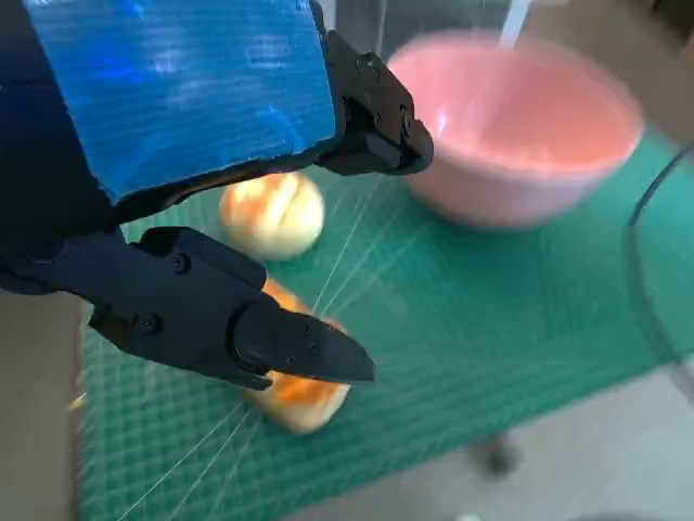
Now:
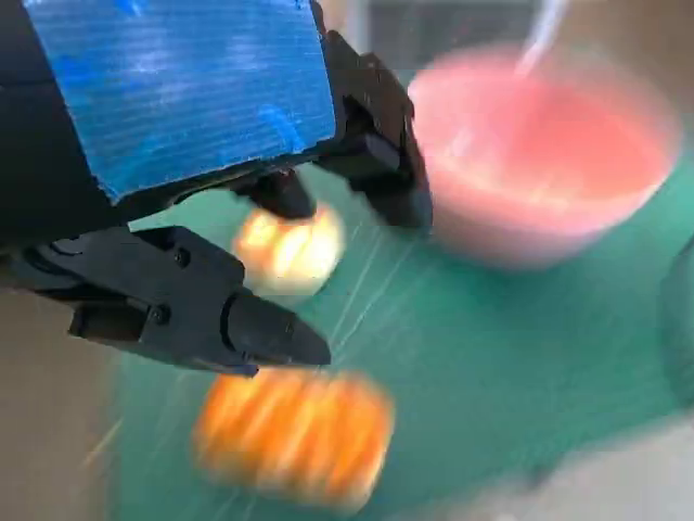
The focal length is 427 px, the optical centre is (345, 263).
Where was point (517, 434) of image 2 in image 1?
[507, 382]
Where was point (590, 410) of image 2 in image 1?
[573, 360]
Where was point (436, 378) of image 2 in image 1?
[427, 331]
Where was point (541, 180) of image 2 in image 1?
[521, 150]
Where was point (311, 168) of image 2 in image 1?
hidden
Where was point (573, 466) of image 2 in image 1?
[559, 410]
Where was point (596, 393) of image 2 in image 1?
[578, 344]
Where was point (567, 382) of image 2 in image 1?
[551, 335]
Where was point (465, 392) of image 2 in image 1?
[456, 344]
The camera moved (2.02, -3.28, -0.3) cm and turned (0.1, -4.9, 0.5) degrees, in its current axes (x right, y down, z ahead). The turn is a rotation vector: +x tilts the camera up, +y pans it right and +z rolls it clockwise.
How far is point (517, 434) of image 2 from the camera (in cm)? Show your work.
In image 1: (507, 382)
Lens distortion: small
Without the rotation = (507, 382) rotated by (-0.1, 4.9, -0.5) degrees = (551, 386)
Disparity in y = 386 - 434 = -48 px
Pixels from centre = 386 - 263 = 123 px
Depth = (focal length × move down - pixels from centre × move ahead) / disparity = (427 × (-3.28) - 123 × (-0.3)) / (-48) = (-1400.56 - (-36.9)) / (-48) = -1363.66 / (-48) = 28.4 cm
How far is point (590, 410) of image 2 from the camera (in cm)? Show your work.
In image 1: (573, 360)
Lens distortion: small
Without the rotation = (573, 360) rotated by (-0.1, 4.9, -0.5) degrees = (623, 364)
Disparity in y = 364 - 410 = -46 px
Pixels from centre = 364 - 263 = 101 px
Depth = (focal length × move down - pixels from centre × move ahead) / disparity = (427 × (-3.28) - 101 × (-0.3)) / (-46) = (-1400.56 - (-30.3)) / (-46) = -1370.26 / (-46) = 29.8 cm
